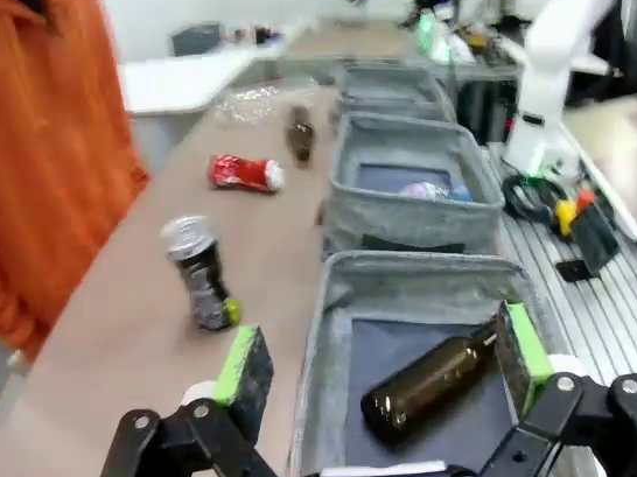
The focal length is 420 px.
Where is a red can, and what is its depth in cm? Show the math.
Pixel: (244, 172)
Opposite edges: (244, 189), (248, 159)
Apparent span = √((248 - 244)² + (189 - 159)²) = 30 px
Physical span ≈ 5.0 cm
Distance from the camera = focal length × physical span / apparent span = 420 × 5.0 / 30 = 70.0 cm
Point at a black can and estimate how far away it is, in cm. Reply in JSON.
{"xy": [203, 272], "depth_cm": 39.2}
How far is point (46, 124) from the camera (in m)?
0.463
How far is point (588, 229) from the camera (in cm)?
70.0
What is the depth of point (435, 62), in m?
1.976
